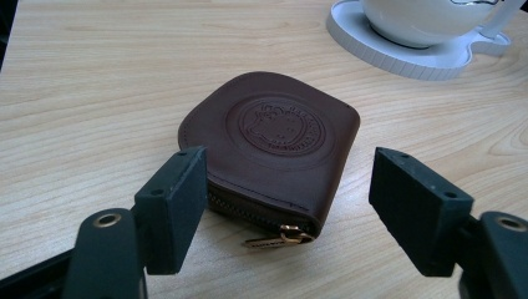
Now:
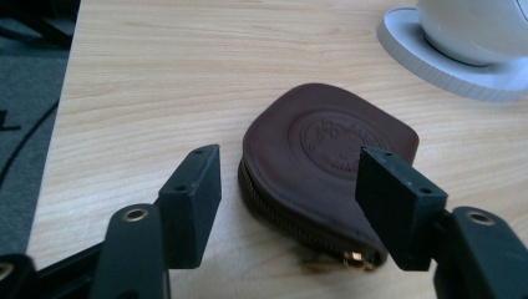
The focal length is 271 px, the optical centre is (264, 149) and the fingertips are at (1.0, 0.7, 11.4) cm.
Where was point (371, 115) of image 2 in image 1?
[312, 97]
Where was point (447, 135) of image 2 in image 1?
[392, 113]
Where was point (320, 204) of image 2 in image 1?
[255, 182]
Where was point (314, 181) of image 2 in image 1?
[251, 161]
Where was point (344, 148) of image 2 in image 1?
[282, 129]
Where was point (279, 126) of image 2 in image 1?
[218, 114]
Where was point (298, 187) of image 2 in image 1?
[234, 168]
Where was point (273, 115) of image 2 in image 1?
[212, 104]
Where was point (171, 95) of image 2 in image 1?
[115, 95]
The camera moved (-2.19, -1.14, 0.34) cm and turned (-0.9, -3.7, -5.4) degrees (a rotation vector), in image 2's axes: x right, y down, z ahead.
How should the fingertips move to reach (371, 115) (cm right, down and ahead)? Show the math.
Same point in image 1: (312, 97)
Lens distortion: small
Without the rotation = (312, 97) rotated by (0.9, 3.7, 5.4) degrees = (335, 97)
Shift in x = 335 - 371 = -36 px
Pixels from centre = 335 - 264 = 71 px
Depth = (focal length * move right - pixels from centre * move ahead) / shift = (271 * (-2.19) - 71 * 0.34) / (-36) = (-593.49 - 24.14) / (-36) = -617.63 / (-36) = 17.2 cm
Right of the camera = (x - centre x) * depth / focal length = (371 - 264) * 17.2 / 271 = 6.8 cm
Down from the camera = (y - centre y) * depth / focal length = (115 - 149) * 17.2 / 271 = -2.2 cm
Offset = (right, down, depth) - fingertips = (6.8, -2.2, 17.2) - (1.0, 0.7, 11.4) = (5.8, -2.9, 5.8) cm
Would the fingertips close on that exact spot? no
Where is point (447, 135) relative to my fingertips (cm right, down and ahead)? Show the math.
Same point in image 1: (392, 113)
Lens distortion: small
Without the rotation = (392, 113) rotated by (0.9, 3.7, 5.4) degrees = (418, 121)
Shift in x = 418 - 447 = -29 px
Pixels from centre = 418 - 264 = 154 px
Depth = (focal length * move right - pixels from centre * move ahead) / shift = (271 * (-2.19) - 154 * 0.34) / (-29) = (-593.49 - 52.36) / (-29) = -645.85 / (-29) = 22.3 cm
Right of the camera ~ 15.3 cm
Down from the camera ~ -1.2 cm
Offset = (right, down, depth) - fingertips = (15.3, -1.2, 22.3) - (1.0, 0.7, 11.4) = (14.3, -1.9, 10.9) cm
Would the fingertips close on that exact spot? no
